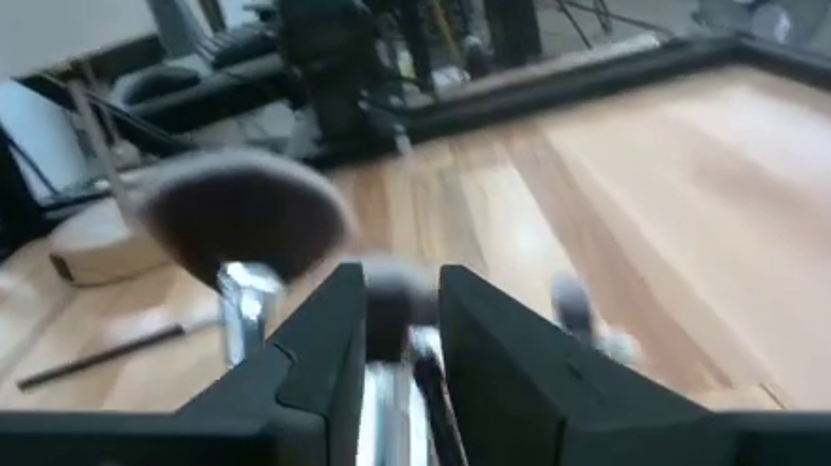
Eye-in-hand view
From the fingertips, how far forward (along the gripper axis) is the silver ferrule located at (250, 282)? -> Along the gripper's pointing direction, the silver ferrule located at (250, 282) lies ahead of the fingertips by 2.7 inches.
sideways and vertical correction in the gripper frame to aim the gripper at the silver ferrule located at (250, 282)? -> The sideways and vertical offset from the gripper's axis to the silver ferrule located at (250, 282) is 1.5 inches to the left and 1.6 inches down.
